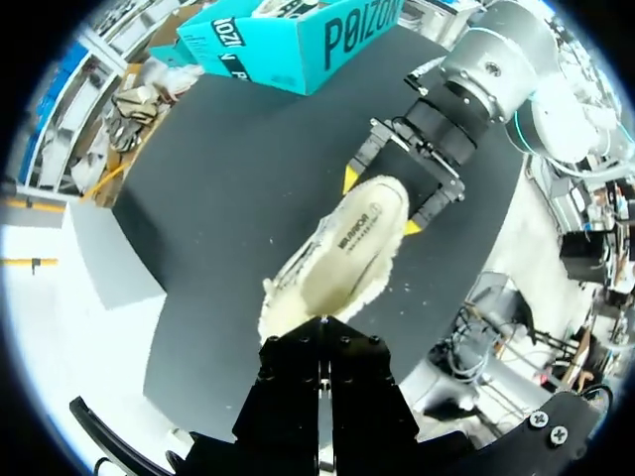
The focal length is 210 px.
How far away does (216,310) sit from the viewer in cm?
28.1

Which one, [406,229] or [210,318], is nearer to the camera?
[406,229]

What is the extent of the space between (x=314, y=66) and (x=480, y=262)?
1.318 ft

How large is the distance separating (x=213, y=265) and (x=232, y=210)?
0.086m

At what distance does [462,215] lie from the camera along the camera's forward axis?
276 mm

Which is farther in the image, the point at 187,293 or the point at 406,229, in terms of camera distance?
the point at 187,293

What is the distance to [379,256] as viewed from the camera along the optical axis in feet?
0.791

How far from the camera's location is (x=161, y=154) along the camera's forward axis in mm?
291

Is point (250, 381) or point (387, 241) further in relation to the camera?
point (250, 381)

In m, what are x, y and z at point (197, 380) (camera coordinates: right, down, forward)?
(-0.234, 0.256, 0.277)

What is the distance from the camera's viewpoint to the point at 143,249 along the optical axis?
0.286 m

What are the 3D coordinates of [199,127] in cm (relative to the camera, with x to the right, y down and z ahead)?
(-22.4, -21.1, 29.0)

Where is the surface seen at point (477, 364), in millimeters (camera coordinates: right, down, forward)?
(712, 558, 647)

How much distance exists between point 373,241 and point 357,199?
2.10 inches

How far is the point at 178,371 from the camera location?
27.8 centimetres

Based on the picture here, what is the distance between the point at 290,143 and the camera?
28.4 cm

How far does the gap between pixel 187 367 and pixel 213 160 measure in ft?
1.226

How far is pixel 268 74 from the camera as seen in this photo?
0.253 meters

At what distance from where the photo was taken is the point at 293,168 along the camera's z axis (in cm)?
28.4

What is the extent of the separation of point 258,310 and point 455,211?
331mm

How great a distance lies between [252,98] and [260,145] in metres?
0.107
